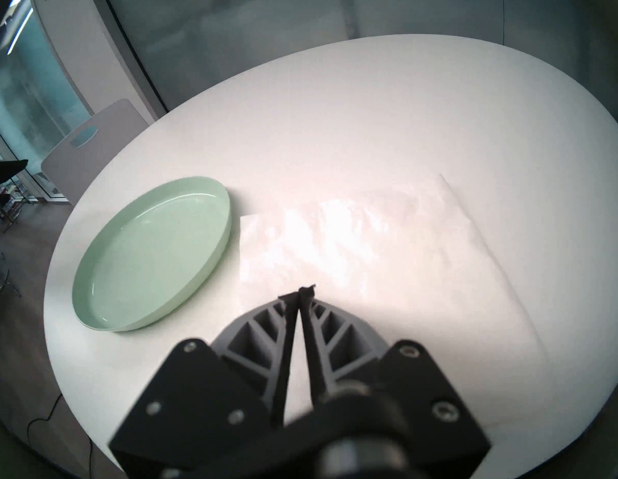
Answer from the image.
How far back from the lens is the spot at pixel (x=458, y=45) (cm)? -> 47.5
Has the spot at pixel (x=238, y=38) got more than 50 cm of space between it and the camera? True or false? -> True
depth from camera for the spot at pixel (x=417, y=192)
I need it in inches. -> 8.3
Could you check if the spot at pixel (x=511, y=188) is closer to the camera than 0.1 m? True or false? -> False
